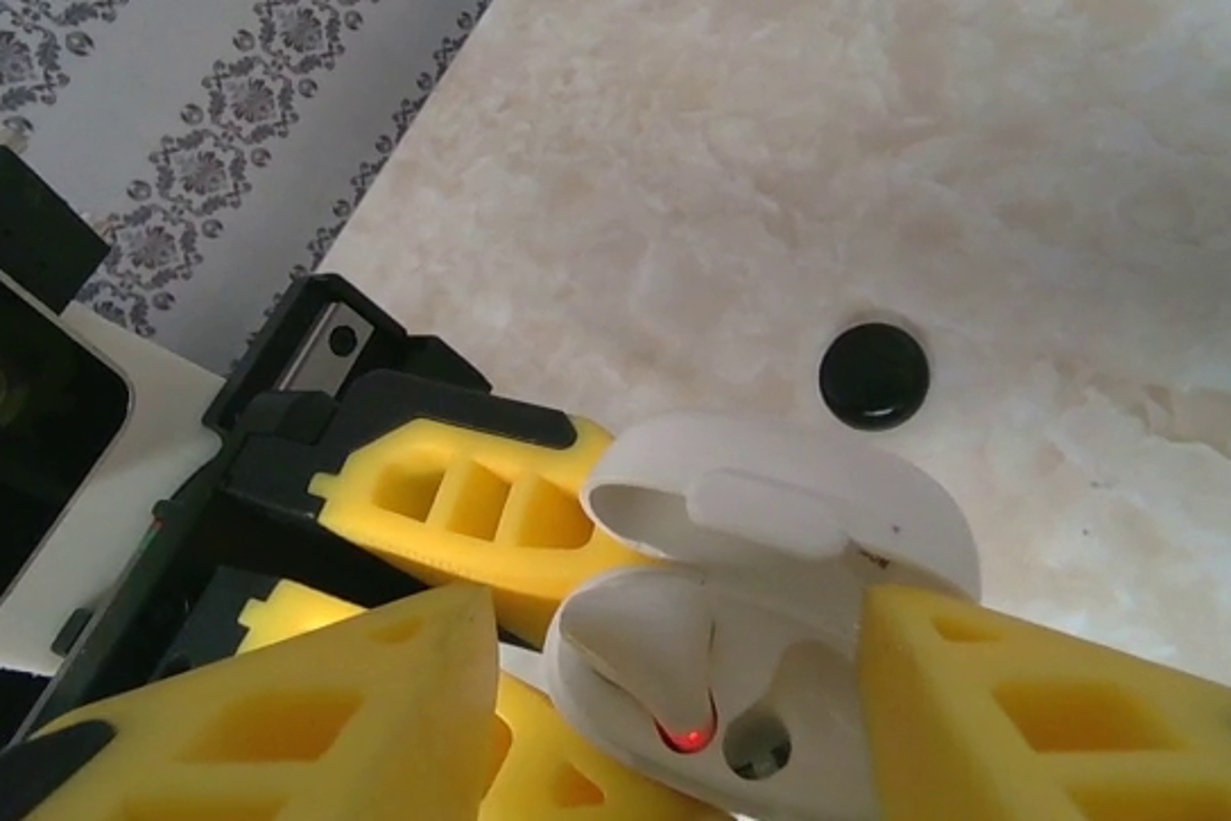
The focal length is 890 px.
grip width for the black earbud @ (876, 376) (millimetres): 48
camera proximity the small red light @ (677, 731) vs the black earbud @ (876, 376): small red light
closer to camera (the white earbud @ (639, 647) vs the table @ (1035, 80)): white earbud
